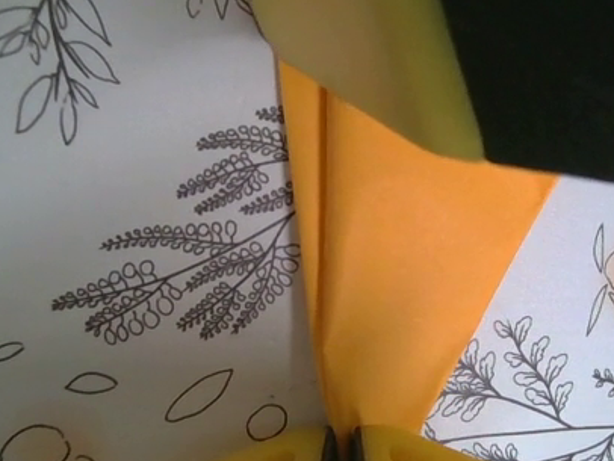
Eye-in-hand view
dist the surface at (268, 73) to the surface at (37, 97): 0.030m
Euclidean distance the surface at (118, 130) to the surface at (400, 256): 0.044m
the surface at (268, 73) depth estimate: 0.084m
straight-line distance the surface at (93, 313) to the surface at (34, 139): 0.024m
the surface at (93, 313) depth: 0.081m
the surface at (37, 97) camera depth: 0.077m
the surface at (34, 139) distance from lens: 0.077m
